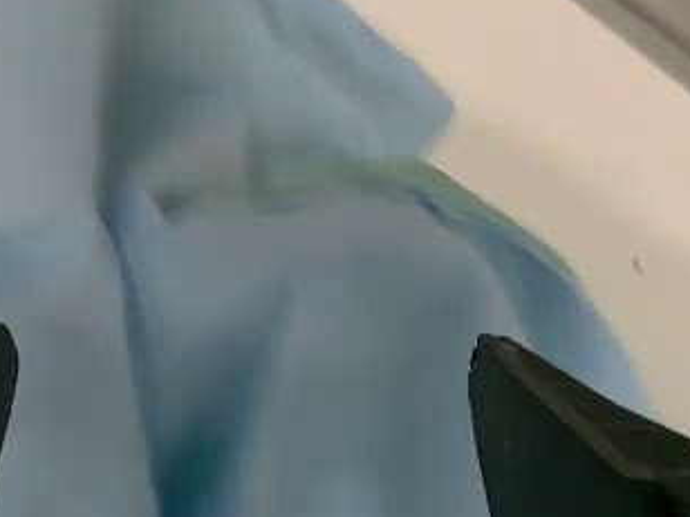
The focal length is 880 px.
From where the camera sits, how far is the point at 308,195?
35.6 cm

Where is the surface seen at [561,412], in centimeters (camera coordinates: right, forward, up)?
(2.5, 10.9, -1.8)

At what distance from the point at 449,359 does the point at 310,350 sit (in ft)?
0.192

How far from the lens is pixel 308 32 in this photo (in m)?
0.354

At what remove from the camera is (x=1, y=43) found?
32.1 centimetres

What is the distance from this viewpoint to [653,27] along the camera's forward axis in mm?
395

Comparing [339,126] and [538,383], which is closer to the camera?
[538,383]

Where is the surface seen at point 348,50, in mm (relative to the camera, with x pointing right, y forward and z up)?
(1, 359, 84)

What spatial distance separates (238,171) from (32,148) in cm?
7.9

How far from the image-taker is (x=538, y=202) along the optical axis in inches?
15.15

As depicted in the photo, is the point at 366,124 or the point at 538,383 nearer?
the point at 538,383

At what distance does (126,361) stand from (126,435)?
0.092ft

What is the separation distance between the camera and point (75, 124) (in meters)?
0.330

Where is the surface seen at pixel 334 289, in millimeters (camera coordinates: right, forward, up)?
(-5, 357, -12)

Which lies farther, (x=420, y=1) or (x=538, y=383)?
(x=420, y=1)

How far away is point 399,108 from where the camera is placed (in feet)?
1.202

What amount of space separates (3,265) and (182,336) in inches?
2.87

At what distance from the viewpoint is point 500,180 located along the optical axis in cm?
38.0

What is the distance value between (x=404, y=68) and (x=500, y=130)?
4.9 centimetres

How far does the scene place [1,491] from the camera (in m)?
0.319

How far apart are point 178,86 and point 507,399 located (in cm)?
24.5
